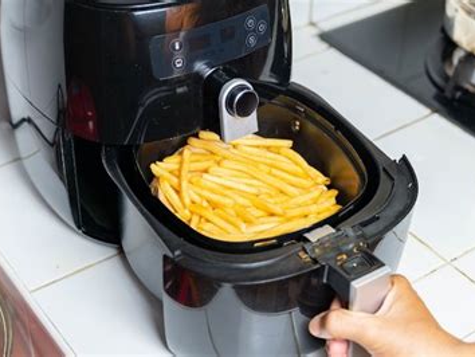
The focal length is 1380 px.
What's the z-distance of the pile of french fries from the camera, in m? Leave out the unit.
Answer:
1.3
What's the distance between the pile of french fries @ (x=242, y=188) and the air fryer basket @ (x=270, y=126), in m? Leave out the unit.
Answer:
0.1
